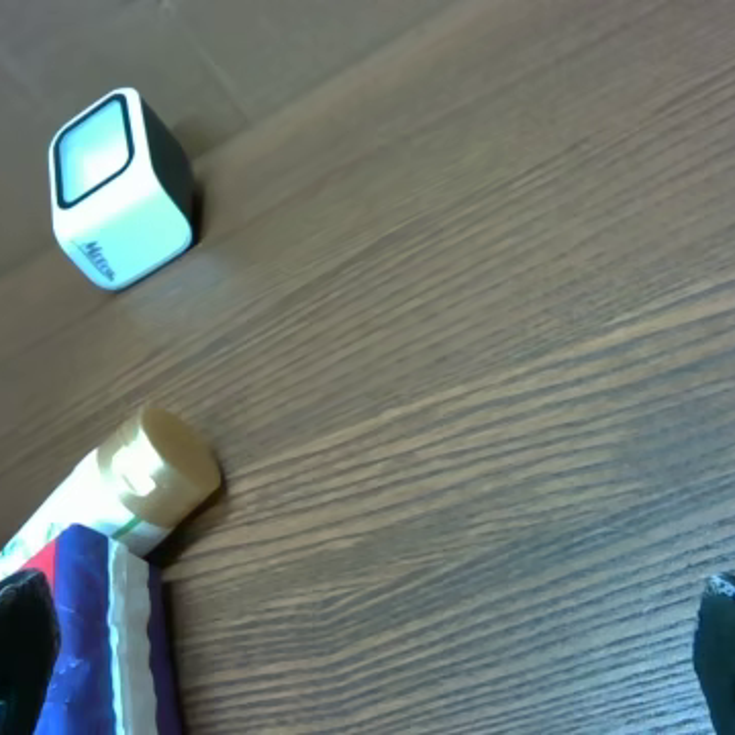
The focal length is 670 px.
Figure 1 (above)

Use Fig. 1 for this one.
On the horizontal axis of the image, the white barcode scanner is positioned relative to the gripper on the left.
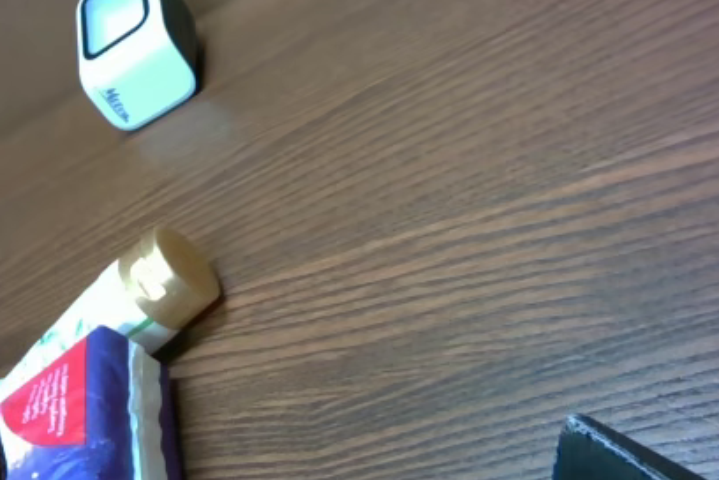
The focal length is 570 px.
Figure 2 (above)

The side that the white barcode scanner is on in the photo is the left.
